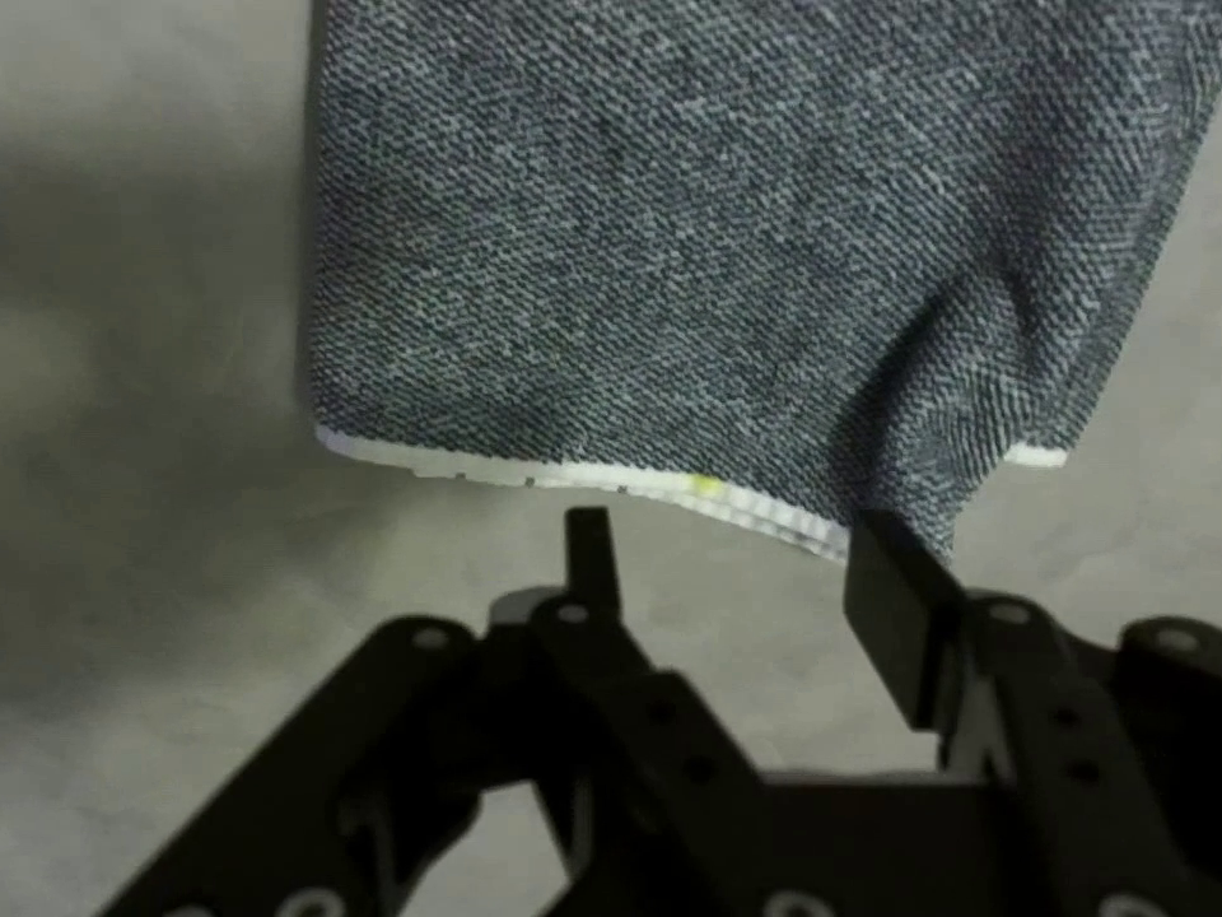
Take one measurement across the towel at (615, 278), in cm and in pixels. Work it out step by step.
Real size ≈ 28.4 cm
Edges: (311, 278), (1148, 278)
Size in the image = 1148 - 311 = 837 px
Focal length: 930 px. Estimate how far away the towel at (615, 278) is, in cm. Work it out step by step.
Depth = focal length × real size / size in the image = 930 × 28.4 / 837 = 31.6 cm
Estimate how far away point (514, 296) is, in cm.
29.6
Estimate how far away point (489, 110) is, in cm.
27.4
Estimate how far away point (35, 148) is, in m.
0.285
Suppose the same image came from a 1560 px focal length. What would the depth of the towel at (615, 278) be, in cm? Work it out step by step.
Depth = focal length × real size / size in the image = 1560 × 28.4 / 837 = 52.9 cm
